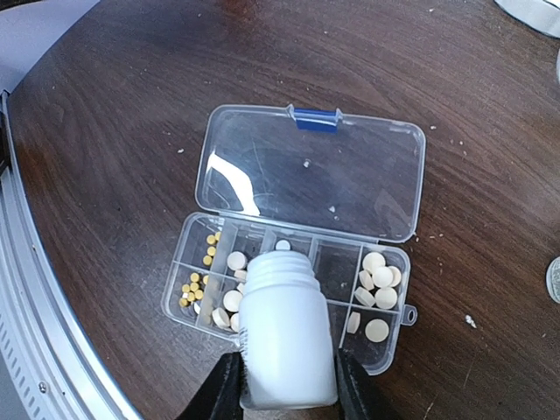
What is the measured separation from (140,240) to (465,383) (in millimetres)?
225

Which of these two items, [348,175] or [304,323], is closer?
[304,323]

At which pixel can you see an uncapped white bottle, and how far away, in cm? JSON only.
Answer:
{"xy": [288, 336], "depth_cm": 8.4}

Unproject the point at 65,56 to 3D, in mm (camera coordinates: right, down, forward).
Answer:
(-362, -250, 352)

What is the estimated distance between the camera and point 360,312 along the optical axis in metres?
0.144

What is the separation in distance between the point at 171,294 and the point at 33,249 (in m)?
0.181

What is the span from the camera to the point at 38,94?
1.080ft

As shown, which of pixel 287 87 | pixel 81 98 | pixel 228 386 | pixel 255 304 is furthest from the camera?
pixel 81 98

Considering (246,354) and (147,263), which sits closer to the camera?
(246,354)

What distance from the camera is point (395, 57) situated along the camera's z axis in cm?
20.6

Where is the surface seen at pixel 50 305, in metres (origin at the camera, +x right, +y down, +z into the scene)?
(-0.200, 0.084, 0.190)

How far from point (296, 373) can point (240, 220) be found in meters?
0.103

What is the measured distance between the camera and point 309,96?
207 mm

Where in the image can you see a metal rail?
(35, 351)

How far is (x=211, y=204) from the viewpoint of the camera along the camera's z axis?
0.173m

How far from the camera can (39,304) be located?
0.193 meters

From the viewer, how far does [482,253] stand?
0.145 meters

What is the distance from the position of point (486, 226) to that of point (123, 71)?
1.204 ft

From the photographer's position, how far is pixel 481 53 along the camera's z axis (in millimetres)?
193

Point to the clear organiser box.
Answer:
[402,308]
